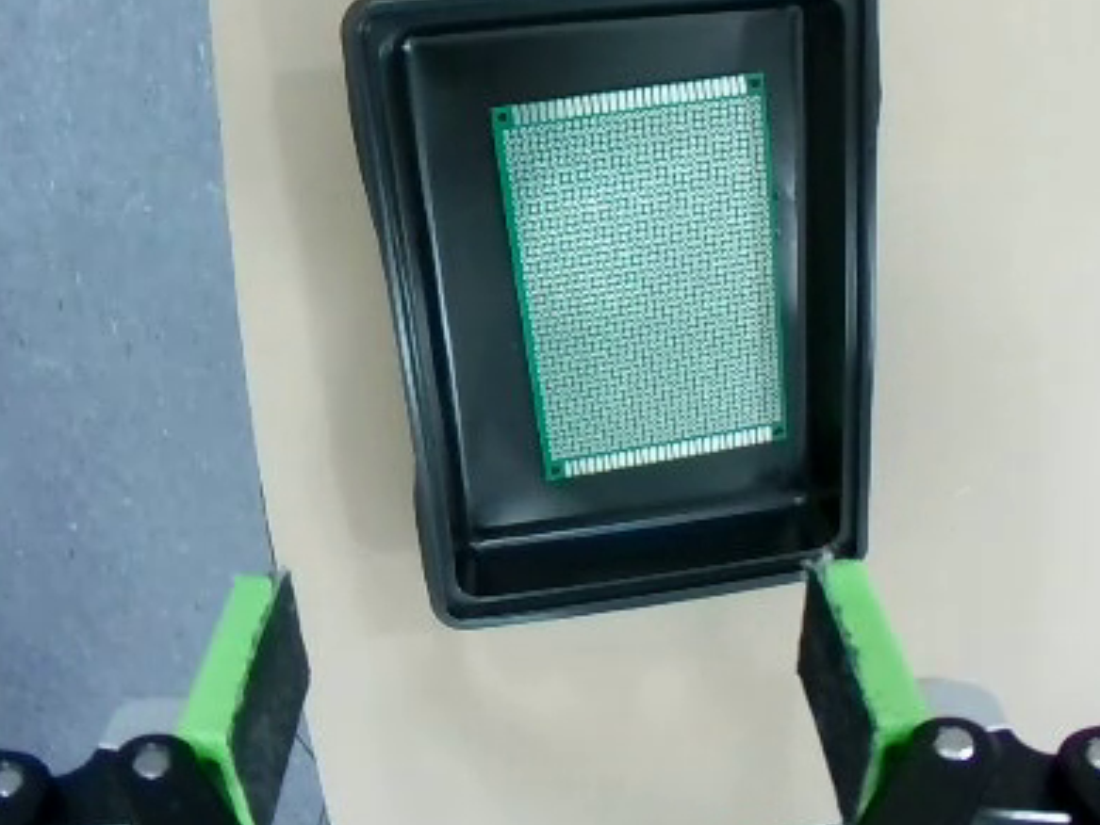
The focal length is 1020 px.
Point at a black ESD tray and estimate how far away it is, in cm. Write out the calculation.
Position in the image: (397, 300)
Edge pixels: (394, 313), (874, 260)
Size in the image = √((874 − 394)² + (313 − 260)²) = 483 px
Physical size ≈ 13.1 cm
Distance = focal length × physical size ÷ size in the image = 1020 × 13.1 ÷ 483 = 27.7 cm
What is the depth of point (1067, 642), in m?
0.38
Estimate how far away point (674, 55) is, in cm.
27.9
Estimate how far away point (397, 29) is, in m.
0.24
